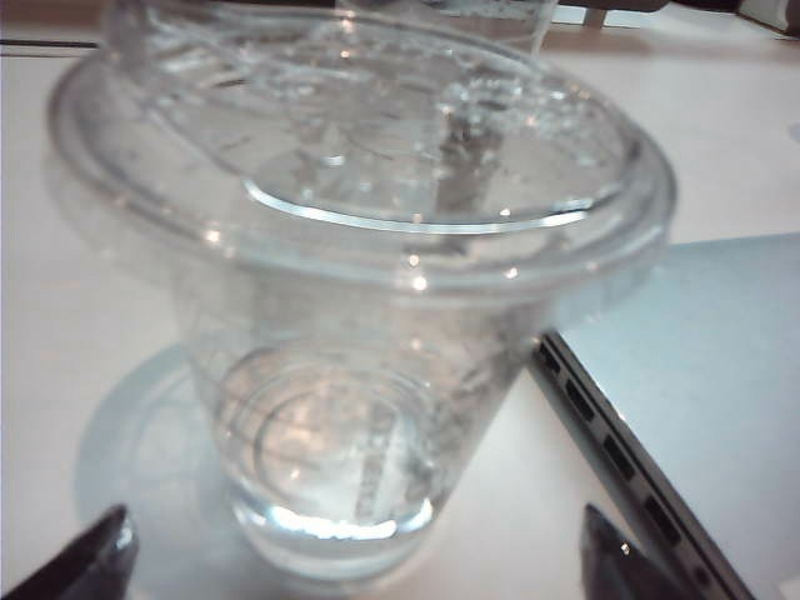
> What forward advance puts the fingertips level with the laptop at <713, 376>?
3.6 inches from the fingertips.
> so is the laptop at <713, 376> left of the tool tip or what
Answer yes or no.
No.
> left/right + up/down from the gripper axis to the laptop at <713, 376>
You'd move 4.3 inches right and 1.4 inches down.
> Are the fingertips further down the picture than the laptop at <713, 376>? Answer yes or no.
Yes.
